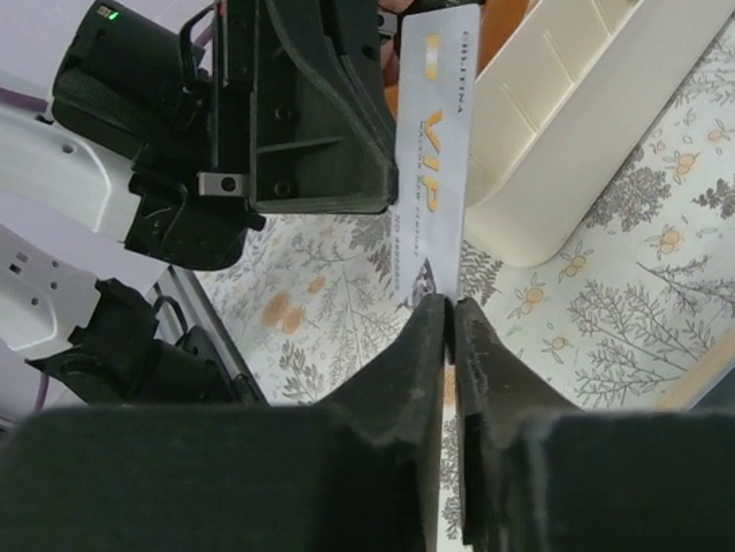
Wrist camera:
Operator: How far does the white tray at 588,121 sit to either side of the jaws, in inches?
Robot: My estimate is 3.4 inches to the right.
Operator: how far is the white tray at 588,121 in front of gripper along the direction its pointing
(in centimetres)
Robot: The white tray at 588,121 is 21.0 centimetres ahead.
